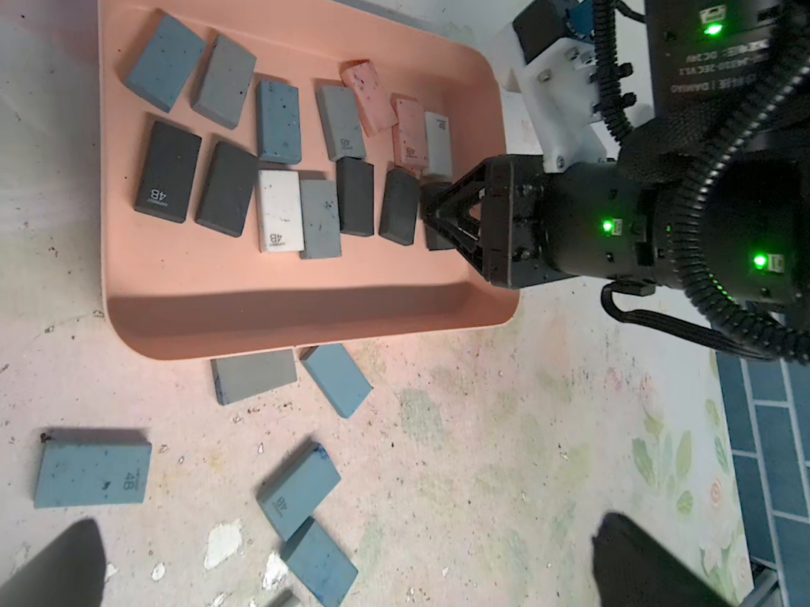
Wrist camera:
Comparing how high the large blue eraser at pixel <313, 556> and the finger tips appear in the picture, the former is lower.
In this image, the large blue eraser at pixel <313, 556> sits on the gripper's left.
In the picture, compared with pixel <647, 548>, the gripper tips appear higher.
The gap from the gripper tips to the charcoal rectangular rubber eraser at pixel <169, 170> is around 20.3 cm.
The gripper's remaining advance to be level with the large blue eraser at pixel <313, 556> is 11.1 cm.
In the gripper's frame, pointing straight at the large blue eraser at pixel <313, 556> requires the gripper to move down.
